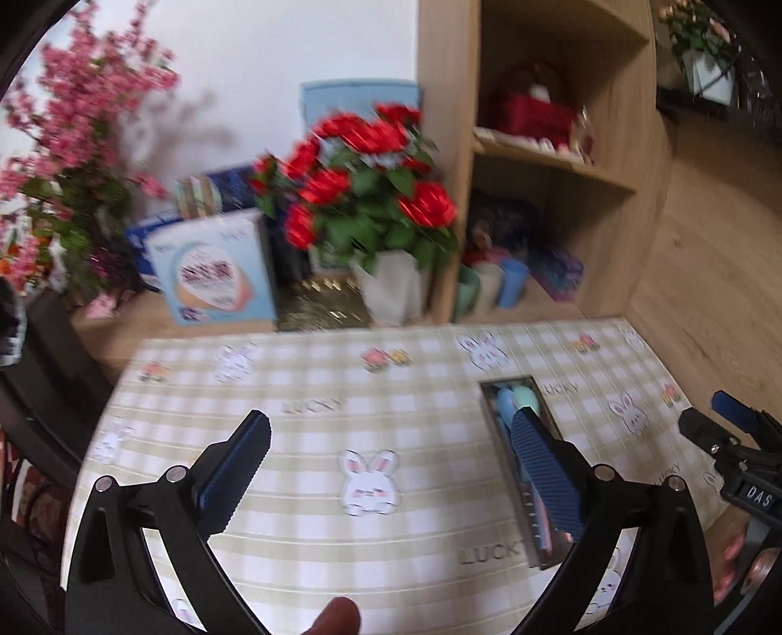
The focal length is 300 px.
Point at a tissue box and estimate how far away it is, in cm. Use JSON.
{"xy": [213, 272], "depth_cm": 54.7}
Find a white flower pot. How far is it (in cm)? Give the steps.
Position in the image: (395, 294)
Endpoints: (363, 299), (431, 273)
Size in pixels = √((431 - 363)² + (299 - 273)²) = 73 px
Actual size ≈ 14.0 cm
Depth = focal length × actual size / size in pixels = 300 × 14.0 / 73 = 57.5 cm
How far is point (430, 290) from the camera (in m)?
0.63
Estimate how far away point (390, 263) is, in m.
0.49
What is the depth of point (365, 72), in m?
0.55
